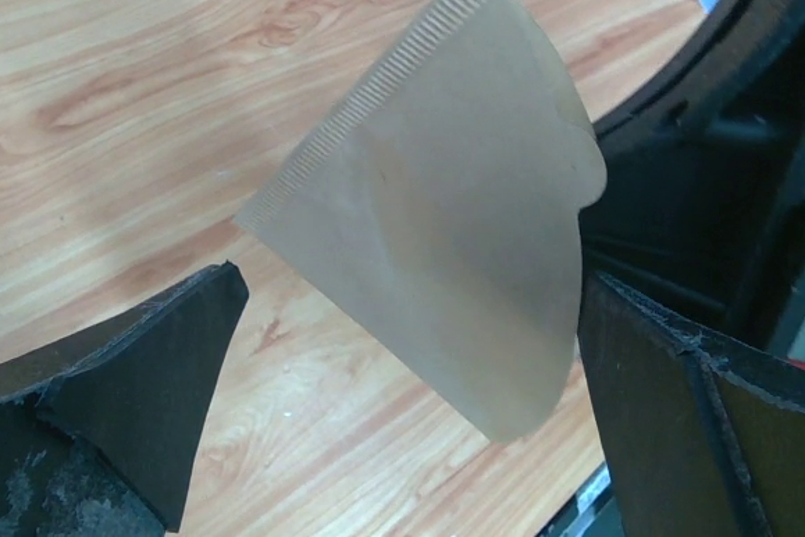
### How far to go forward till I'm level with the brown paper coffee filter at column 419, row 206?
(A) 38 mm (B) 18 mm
(B) 18 mm

